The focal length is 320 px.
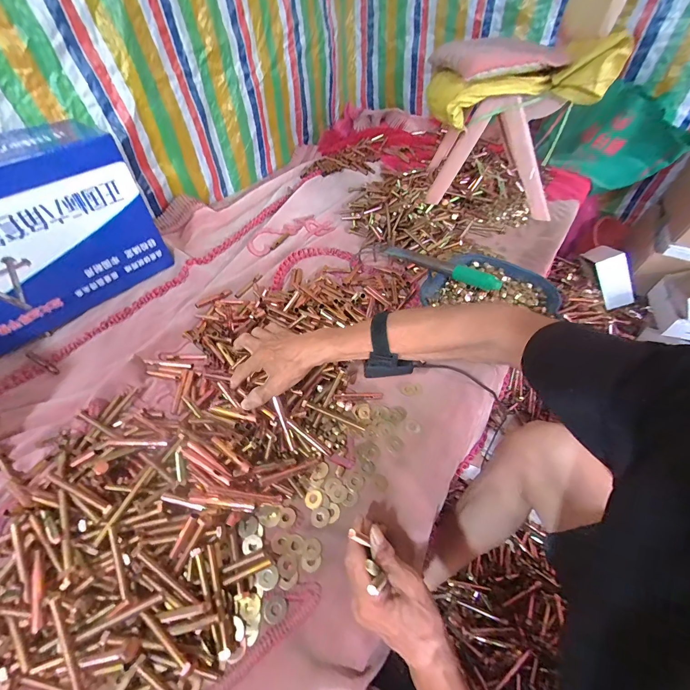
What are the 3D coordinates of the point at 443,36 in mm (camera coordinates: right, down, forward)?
(327, -1019, 1069)

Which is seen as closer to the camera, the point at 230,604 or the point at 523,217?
the point at 230,604

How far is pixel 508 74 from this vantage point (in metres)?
0.697

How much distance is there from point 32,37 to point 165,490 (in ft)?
2.783

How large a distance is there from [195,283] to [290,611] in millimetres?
666

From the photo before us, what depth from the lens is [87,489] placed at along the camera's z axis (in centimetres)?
42.2

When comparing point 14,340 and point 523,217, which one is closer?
point 14,340

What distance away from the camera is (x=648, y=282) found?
1020 millimetres

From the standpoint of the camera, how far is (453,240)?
857 mm

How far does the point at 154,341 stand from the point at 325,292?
0.345 m

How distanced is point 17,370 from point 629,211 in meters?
1.893

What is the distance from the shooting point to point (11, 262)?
582 millimetres

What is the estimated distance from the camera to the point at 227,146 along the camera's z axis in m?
1.014

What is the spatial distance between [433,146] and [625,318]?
0.900 metres

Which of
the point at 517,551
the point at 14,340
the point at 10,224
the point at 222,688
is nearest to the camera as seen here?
the point at 222,688

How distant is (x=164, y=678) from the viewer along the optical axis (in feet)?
1.083

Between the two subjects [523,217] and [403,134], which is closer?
[523,217]

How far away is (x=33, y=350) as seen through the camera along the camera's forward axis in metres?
0.645

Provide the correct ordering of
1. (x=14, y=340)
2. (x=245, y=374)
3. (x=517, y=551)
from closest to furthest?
(x=245, y=374)
(x=14, y=340)
(x=517, y=551)

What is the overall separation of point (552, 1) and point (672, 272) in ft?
3.195

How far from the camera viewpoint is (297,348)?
0.446 metres

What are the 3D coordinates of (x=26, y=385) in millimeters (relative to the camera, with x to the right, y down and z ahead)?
(-581, 73, 590)

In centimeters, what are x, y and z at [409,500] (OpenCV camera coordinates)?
(9.0, 21.7, 45.1)
